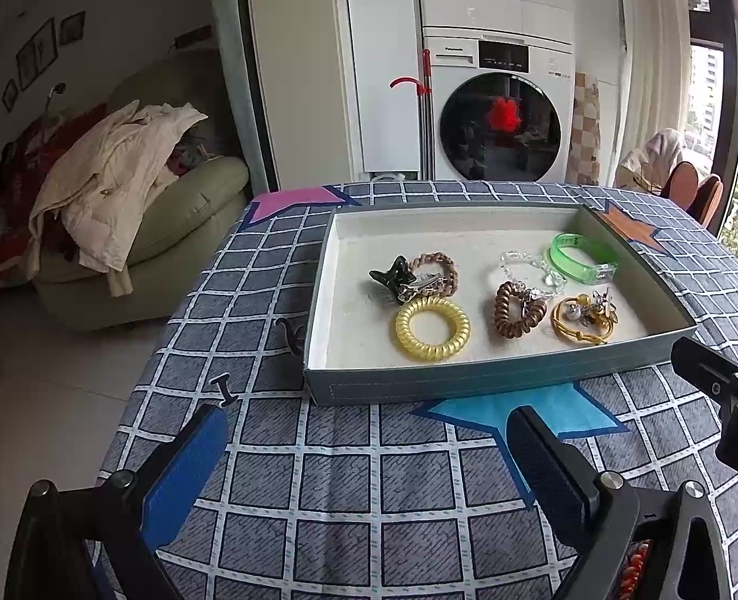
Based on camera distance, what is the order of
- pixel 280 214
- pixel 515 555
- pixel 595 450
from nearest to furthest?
1. pixel 515 555
2. pixel 595 450
3. pixel 280 214

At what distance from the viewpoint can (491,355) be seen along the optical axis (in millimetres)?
212

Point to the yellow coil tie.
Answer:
(433,329)

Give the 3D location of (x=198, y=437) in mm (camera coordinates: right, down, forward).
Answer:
(-51, 40, 85)

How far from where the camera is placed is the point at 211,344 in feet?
0.824

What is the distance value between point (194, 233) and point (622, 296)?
3.061 ft

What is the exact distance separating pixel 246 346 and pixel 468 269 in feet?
0.648

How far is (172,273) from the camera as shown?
86.6cm

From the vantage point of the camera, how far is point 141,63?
3.427ft

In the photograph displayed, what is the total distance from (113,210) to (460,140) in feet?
3.916

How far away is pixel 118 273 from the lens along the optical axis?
0.781 metres

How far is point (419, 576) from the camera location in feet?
0.376

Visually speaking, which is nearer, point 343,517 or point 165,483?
point 165,483

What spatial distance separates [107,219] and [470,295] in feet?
3.073

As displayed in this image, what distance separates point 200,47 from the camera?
3.154ft

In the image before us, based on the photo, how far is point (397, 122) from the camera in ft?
3.892

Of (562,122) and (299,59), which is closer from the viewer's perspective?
(299,59)

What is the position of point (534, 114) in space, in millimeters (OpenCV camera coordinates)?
(634, -716, 1041)
